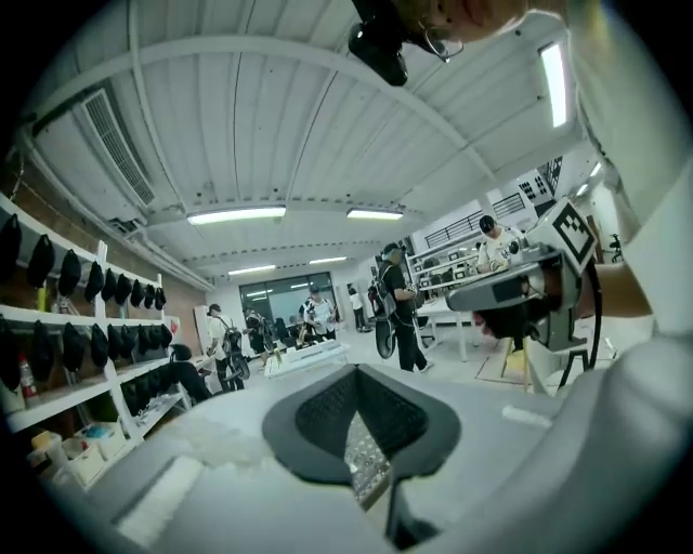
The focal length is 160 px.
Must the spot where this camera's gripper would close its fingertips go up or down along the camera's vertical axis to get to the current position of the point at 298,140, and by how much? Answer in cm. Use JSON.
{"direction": "up", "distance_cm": 146.8}

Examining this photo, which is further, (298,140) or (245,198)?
(245,198)

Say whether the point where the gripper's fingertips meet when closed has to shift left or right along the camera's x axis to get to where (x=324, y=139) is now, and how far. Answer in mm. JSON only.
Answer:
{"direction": "left", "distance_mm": 269}

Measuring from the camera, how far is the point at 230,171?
4.491ft

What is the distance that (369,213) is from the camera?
2516 mm

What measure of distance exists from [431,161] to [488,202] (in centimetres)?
160.8

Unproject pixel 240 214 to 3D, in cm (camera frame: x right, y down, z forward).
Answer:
(-128.2, -77.3, 164.4)

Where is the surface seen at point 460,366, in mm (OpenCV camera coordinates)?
(1373, 1070, 1652)

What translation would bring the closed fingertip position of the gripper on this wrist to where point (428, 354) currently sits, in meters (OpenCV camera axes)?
(1.212, 1.104, 2.155)

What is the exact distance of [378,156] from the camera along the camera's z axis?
1.747m

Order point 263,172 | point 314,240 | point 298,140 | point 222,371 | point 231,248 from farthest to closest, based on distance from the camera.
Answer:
point 314,240 → point 231,248 → point 222,371 → point 263,172 → point 298,140

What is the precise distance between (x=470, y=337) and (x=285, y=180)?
3.628 m

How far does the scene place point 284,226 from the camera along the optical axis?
2917mm

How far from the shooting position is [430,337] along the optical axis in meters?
2.751

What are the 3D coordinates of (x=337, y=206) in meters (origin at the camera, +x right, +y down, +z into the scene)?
(-0.205, -1.237, 2.579)

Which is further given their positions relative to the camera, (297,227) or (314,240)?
(314,240)

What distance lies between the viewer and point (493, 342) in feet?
5.954

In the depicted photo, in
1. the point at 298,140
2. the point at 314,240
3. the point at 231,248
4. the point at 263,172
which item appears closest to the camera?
the point at 298,140

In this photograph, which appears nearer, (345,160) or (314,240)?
(345,160)

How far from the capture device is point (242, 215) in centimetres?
166.9

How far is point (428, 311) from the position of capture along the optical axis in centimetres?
214.4

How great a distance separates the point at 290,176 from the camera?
179.1 centimetres

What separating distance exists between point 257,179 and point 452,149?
8.536 feet

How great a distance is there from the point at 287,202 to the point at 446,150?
2.397 metres

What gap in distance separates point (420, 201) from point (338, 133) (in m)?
2.392

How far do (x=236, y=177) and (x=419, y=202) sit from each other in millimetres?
3276

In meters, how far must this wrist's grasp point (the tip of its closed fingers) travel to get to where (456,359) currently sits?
2.453
